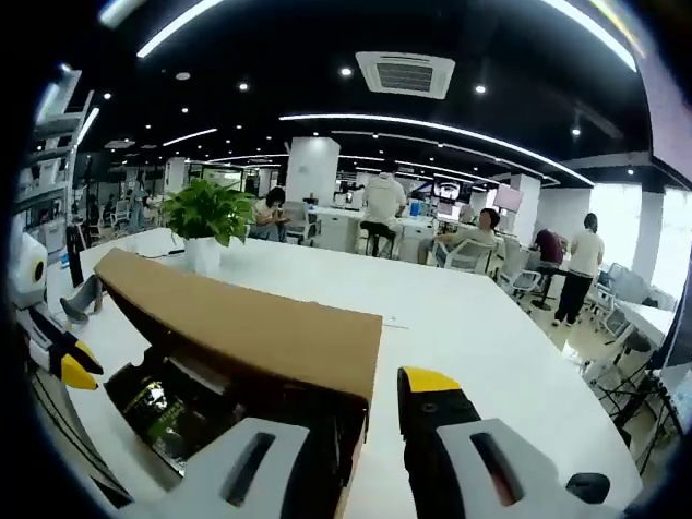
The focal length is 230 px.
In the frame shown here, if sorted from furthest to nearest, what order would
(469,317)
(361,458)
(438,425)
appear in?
(469,317) → (361,458) → (438,425)

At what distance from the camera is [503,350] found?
0.34 meters

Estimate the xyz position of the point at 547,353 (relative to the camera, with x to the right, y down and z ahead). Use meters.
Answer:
(0.435, 0.205, 0.323)

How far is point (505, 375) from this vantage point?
27.6 centimetres

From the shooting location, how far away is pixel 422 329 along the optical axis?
0.38m

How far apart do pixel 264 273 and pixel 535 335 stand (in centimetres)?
64.4

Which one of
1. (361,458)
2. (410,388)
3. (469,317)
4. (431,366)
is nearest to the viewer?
(410,388)

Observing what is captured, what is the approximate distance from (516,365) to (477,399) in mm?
138

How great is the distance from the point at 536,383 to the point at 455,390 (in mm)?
368

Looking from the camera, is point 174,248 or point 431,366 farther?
point 174,248

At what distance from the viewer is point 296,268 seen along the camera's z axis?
509 mm

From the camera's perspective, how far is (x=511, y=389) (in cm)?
24.7

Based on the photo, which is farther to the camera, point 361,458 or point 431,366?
point 431,366

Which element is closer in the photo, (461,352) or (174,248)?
(461,352)

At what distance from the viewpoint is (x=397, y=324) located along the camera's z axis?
0.39 m

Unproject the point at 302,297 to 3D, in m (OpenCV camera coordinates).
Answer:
(-0.079, 0.069, 0.413)

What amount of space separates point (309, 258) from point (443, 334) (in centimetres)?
35.9

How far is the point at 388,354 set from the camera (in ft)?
1.03

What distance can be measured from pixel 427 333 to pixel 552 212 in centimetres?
373.1

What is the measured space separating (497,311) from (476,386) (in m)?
0.29

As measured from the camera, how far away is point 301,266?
0.53 metres

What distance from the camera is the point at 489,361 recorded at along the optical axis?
308 millimetres

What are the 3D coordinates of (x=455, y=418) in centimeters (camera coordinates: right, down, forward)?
(3.7, 5.5, 5.9)
